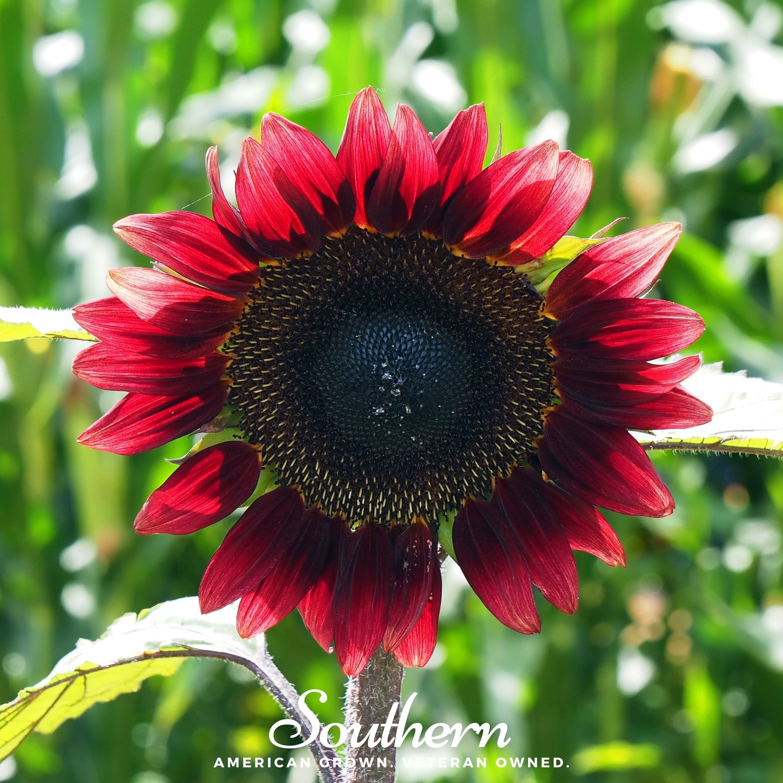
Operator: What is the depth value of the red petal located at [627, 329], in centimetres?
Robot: 33.1
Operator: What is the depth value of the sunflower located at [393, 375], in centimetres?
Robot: 34.2
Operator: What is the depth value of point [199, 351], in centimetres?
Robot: 34.0
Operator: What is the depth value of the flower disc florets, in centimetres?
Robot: 34.2
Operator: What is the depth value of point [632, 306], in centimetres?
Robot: 32.9
